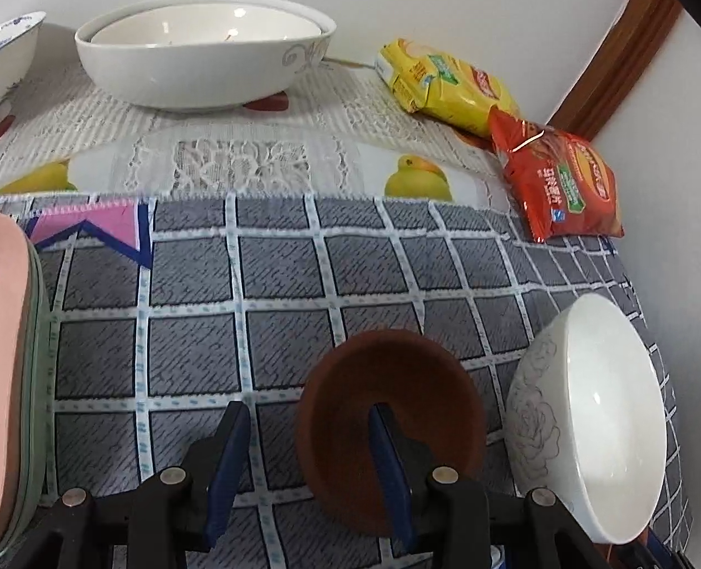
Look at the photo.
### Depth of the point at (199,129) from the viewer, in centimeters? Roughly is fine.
Its depth is about 18 cm.

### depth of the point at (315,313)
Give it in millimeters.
The camera is 149 mm from the point at (315,313).

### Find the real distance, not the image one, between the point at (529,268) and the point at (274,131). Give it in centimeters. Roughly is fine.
My estimate is 20 cm.

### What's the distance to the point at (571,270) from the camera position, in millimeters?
Looks like 254 mm.

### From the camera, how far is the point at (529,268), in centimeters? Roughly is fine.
It's 22 cm away.

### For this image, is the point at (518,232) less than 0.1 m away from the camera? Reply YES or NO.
NO.

